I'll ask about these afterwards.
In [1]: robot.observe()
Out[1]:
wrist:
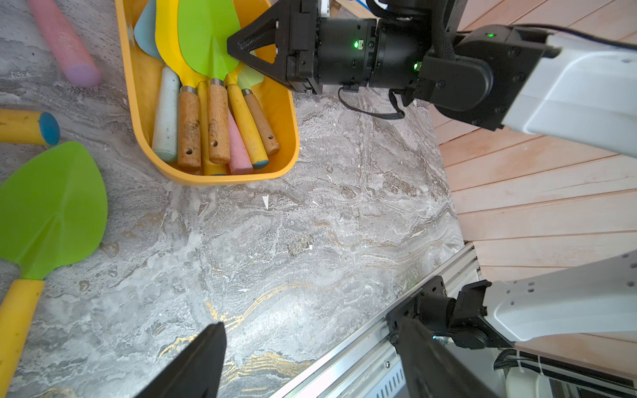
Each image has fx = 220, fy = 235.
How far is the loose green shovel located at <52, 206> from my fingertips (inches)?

9.9 inches

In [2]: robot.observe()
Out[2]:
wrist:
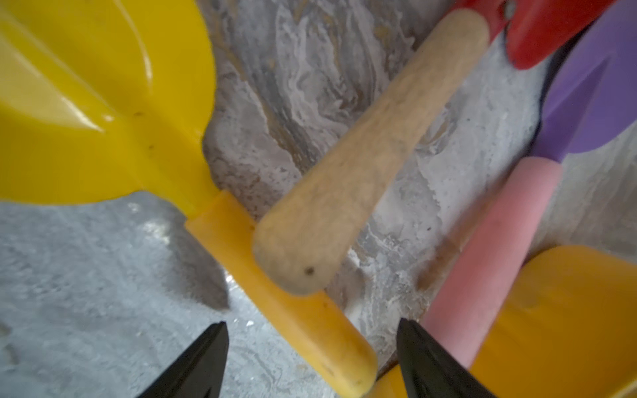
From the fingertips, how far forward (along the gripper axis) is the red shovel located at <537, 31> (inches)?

1.5 inches

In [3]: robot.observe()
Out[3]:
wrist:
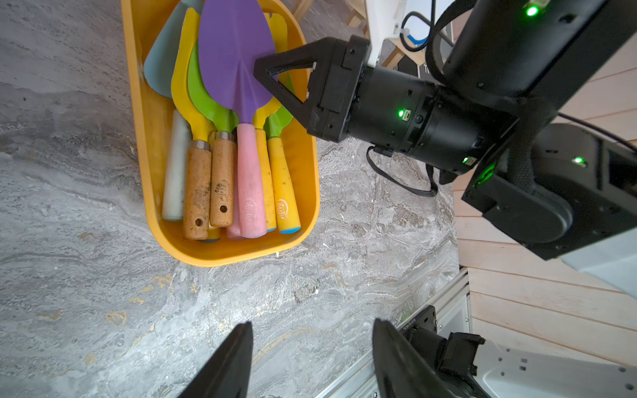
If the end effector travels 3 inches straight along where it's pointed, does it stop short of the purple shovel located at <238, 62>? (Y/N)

Y

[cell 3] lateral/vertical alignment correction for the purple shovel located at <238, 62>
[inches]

2.6 inches to the left, 4.1 inches up

